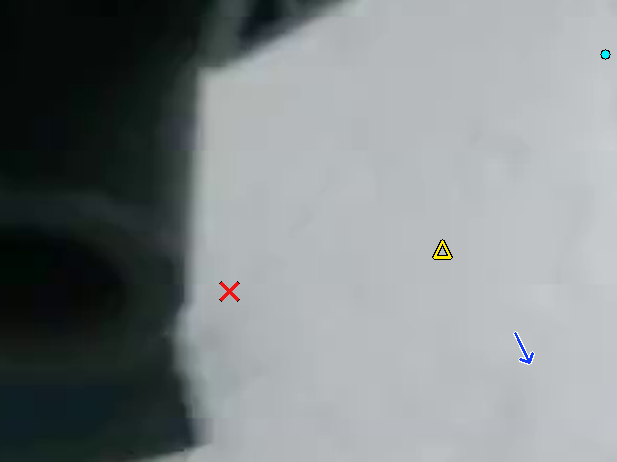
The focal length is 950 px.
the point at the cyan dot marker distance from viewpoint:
254 millimetres
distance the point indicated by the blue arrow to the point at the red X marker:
83 millimetres
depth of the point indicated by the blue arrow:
258 millimetres
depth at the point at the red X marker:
261 millimetres
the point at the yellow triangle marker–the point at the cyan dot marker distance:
66 millimetres
